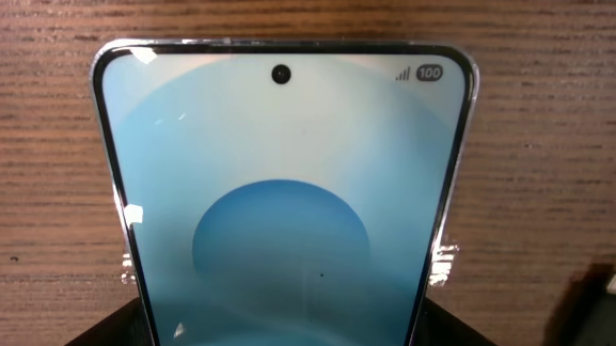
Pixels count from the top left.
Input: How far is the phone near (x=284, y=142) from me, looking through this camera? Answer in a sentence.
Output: The photo places the phone near (x=284, y=142) at a depth of 7.0 cm.
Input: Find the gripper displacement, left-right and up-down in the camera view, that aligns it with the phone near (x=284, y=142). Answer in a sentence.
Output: In the plane normal to the approach direction, the tool must move to align with the phone near (x=284, y=142) by 0.2 cm to the right and 5.1 cm up.
